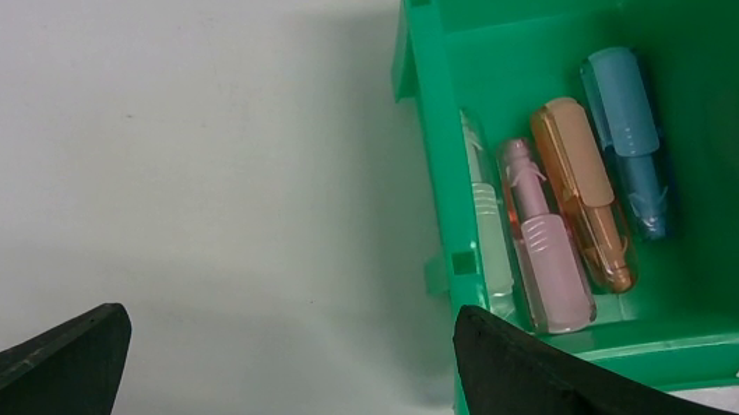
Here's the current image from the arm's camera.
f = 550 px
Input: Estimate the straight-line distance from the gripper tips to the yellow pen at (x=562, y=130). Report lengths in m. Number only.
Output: 0.153
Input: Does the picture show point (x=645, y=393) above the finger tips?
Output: no
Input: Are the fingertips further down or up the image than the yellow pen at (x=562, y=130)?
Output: down
